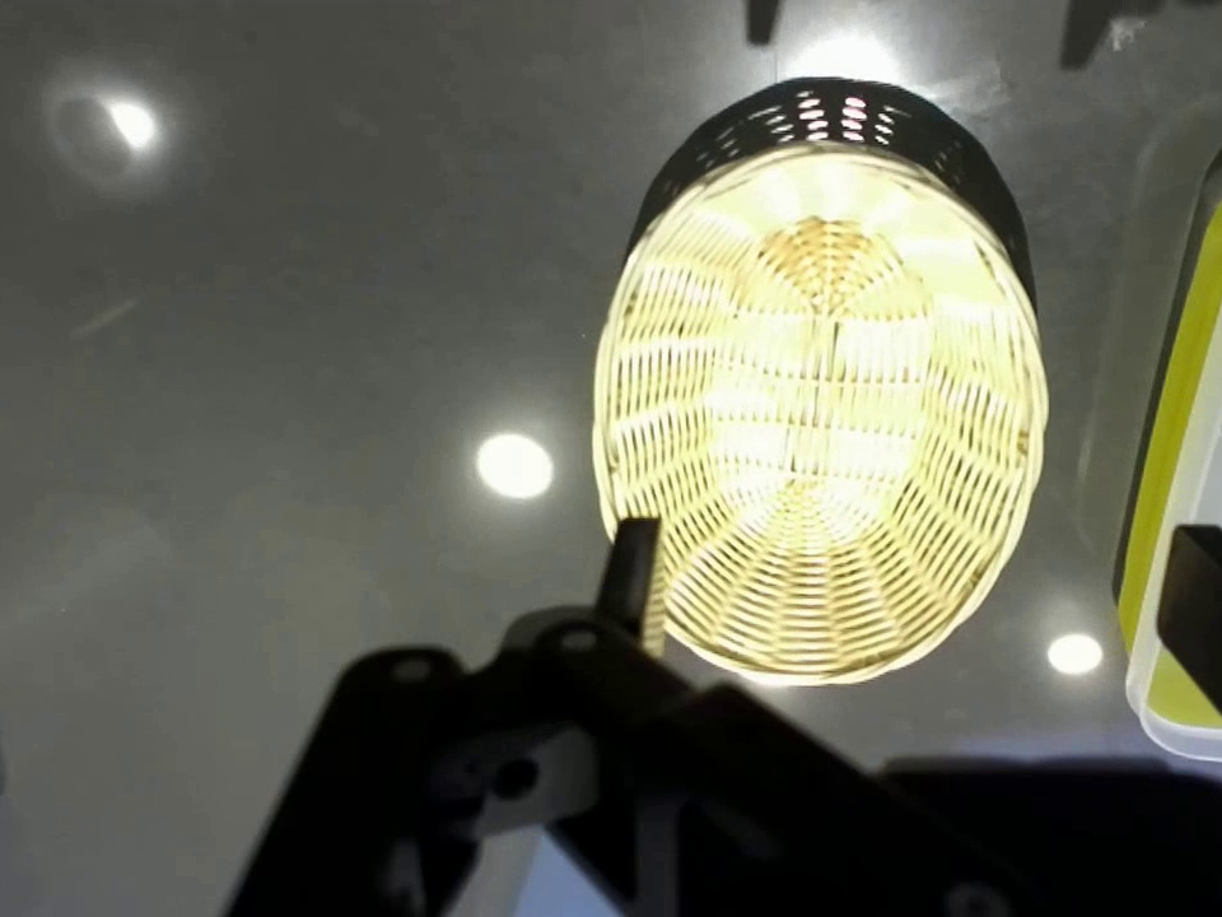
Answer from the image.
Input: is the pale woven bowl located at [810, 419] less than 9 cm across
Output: No.
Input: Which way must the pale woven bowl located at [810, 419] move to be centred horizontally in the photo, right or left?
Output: Left.
